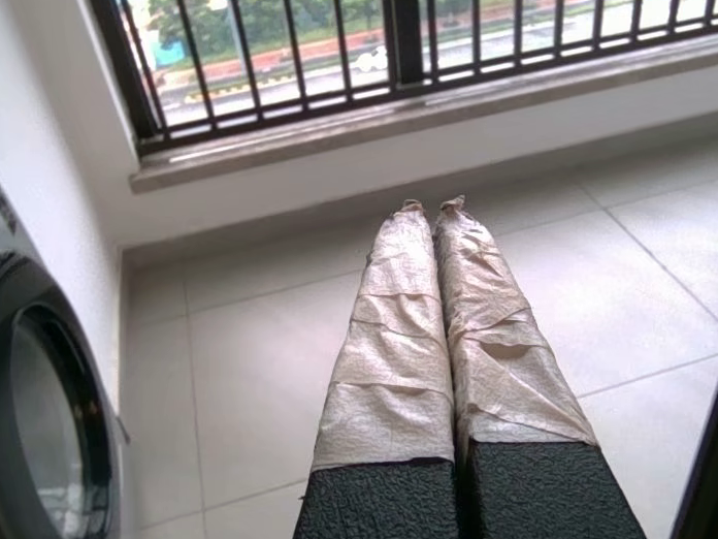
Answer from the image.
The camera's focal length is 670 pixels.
[request] Is the spot at [197, 453] located more distant from the camera compared to the spot at [675, 215]?
[reply] no
[request] Is the spot at [200, 416] located more distant from the camera compared to the spot at [591, 6]?
[reply] no
[request] From where this photo was taken, how far away is the spot at [501, 11]? Reply in plain English.
[reply] The estimated depth of the spot at [501, 11] from the camera is 1.86 m.
